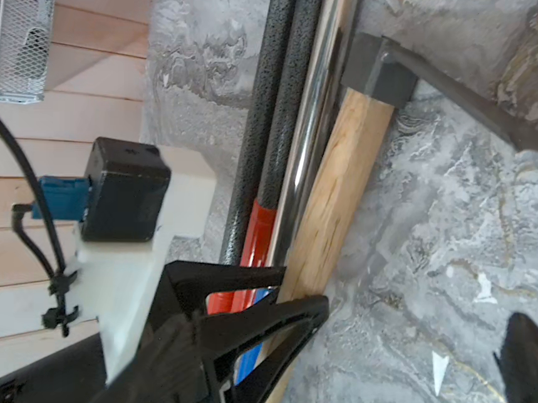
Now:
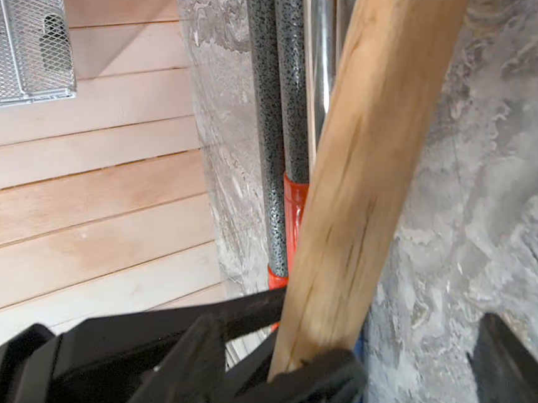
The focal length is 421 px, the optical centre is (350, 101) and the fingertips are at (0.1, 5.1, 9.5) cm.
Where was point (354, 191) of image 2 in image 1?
[331, 213]
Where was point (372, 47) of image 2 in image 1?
[343, 147]
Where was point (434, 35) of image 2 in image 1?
[373, 143]
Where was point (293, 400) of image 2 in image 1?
[293, 313]
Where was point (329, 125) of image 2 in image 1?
[319, 179]
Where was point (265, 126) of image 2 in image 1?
[246, 164]
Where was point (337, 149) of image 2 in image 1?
[323, 192]
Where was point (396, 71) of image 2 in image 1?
[354, 159]
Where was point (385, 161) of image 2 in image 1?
[345, 200]
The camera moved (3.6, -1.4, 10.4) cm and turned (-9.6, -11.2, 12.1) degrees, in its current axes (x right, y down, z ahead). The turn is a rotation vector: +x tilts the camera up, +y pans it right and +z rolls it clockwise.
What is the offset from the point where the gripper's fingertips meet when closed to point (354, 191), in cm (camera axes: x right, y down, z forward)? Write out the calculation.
In image 1: (331, 213)
Lens distortion: small
Corrected for the turn = (331, 213) rotated by (9.6, 11.2, -12.1) degrees = (429, 134)
Shift in x = 429 - 354 = 75 px
Pixels from centre = 429 - 350 = 79 px
Depth = (focal length * move right - pixels from centre * move ahead) / shift = (421 * 3.6 - 79 * 10.4) / 75 = (1515.6 - 821.6) / 75 = 694 / 75 = 9.3 cm
Right of the camera = (x - centre x) * depth / focal length = (354 - 350) * 9.3 / 421 = 0.1 cm
Down from the camera = (y - centre y) * depth / focal length = (191 - 101) * 9.3 / 421 = 2.0 cm
Offset = (right, down, depth) - fingertips = (0.1, 2.0, 9.3) - (0.1, 5.1, 9.5) = (0.0, -3.1, -0.2) cm
Is that point where the fingertips would close? no
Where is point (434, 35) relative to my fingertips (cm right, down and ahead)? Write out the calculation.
In image 1: (373, 143)
Lens distortion: small, but non-square pixels can throw off triangulation
Estimated depth ~ 9.3 cm
Right of the camera = (x - centre x) * depth / focal length = (434 - 350) * 9.3 / 421 = 1.9 cm
Down from the camera = (y - centre y) * depth / focal length = (35 - 101) * 9.3 / 421 = -1.5 cm
Offset = (right, down, depth) - fingertips = (1.9, -1.5, 9.3) - (0.1, 5.1, 9.5) = (1.8, -6.6, -0.2) cm
Is that point where the fingertips would close? no
